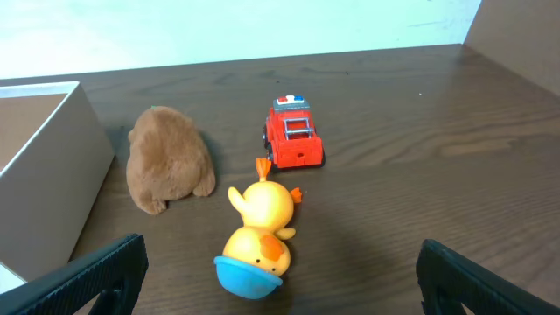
Estimate the camera's range to the blue cap. (Unit: mm) A rough figure will do. Return JSON.
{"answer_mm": 202}
Find a red toy truck. Give the pixel, then the depth in mm. Return JSON.
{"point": [293, 138], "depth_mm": 304}
Point column 325, row 146 to point column 232, row 290, how far? (Unit: mm) A rough figure will do. Return JSON.
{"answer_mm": 221}
